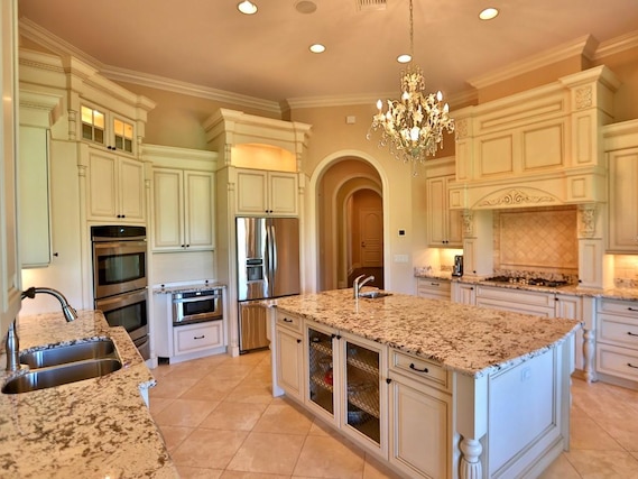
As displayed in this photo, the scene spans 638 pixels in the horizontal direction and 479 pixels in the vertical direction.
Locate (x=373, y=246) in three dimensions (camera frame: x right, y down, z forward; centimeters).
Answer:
(167, 20, 1128)

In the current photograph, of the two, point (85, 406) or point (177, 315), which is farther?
point (177, 315)

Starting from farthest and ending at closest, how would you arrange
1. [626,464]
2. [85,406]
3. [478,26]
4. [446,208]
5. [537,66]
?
[446,208] → [537,66] → [478,26] → [626,464] → [85,406]

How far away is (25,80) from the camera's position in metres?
2.87

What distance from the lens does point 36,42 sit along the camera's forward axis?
3537mm

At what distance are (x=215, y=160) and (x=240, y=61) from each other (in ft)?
3.97

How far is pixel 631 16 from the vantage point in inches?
126

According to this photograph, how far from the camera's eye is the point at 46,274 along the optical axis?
3132mm

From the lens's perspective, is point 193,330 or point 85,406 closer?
point 85,406

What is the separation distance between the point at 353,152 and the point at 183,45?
242cm

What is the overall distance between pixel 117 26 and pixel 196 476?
3707 millimetres

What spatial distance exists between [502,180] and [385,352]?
2.86 metres

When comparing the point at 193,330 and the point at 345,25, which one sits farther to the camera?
the point at 193,330

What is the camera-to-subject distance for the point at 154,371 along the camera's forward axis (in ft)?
13.5

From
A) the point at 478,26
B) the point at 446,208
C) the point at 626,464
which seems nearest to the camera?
the point at 626,464

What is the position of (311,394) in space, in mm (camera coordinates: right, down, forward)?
(-57, 1187, 2896)

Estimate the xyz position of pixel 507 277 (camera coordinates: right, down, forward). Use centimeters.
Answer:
(225, 45, 440)

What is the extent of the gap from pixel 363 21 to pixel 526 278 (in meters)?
3.22

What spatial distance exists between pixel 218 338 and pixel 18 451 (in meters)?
3.50

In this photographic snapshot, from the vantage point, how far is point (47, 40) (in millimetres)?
3623

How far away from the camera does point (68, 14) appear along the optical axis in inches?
130

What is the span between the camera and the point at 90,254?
3354mm

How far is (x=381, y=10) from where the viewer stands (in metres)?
3.14
